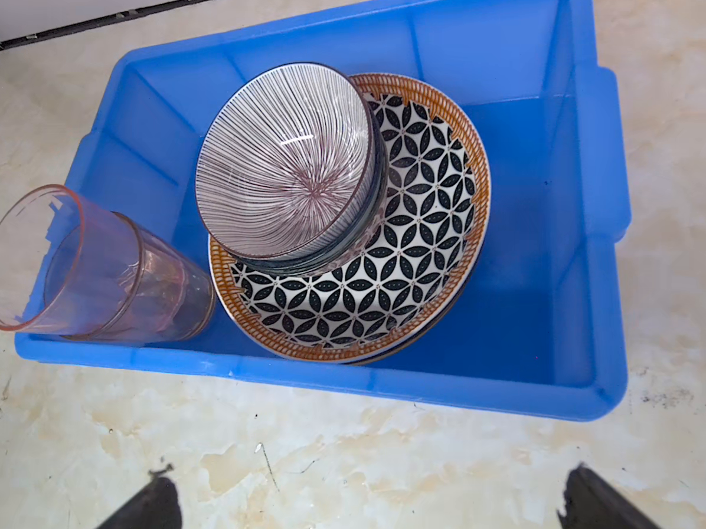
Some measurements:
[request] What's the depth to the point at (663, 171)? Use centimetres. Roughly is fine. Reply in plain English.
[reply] The depth of the point at (663, 171) is 27 cm.
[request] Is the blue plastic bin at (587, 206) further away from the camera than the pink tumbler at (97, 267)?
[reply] No.
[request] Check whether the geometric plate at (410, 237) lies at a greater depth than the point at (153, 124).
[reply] No.
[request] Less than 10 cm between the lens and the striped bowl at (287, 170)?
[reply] No.
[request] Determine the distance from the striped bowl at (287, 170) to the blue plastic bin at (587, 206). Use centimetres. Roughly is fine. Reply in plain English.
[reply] Going straight from the striped bowl at (287, 170) to the blue plastic bin at (587, 206) covers 18 cm.
